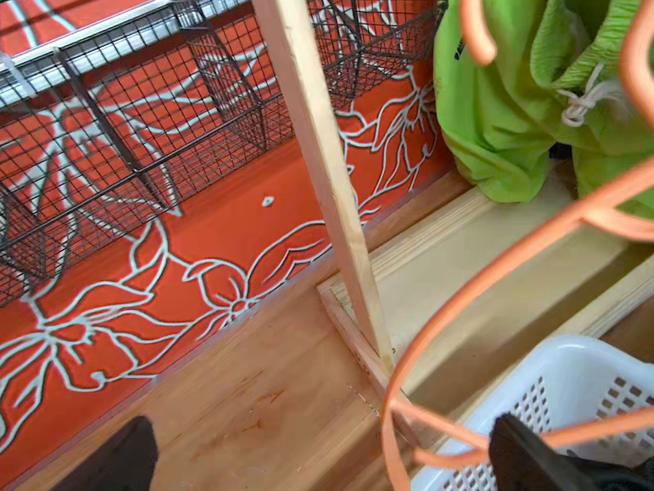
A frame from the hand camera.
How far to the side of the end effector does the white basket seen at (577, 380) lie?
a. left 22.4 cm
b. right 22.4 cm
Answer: b. right 22.4 cm
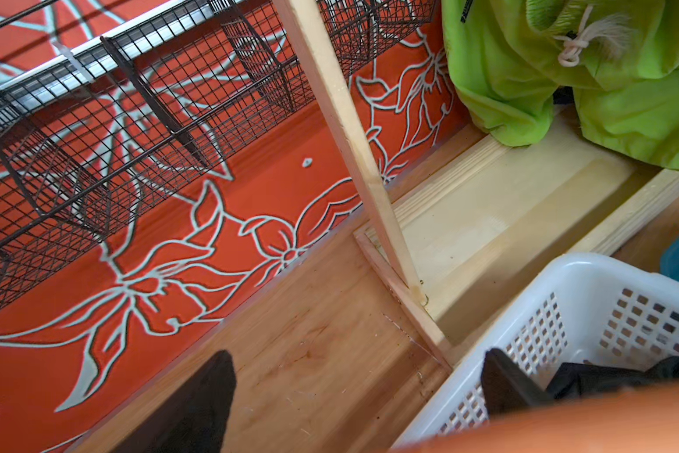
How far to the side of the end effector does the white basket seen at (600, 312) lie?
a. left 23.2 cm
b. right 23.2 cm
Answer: b. right 23.2 cm
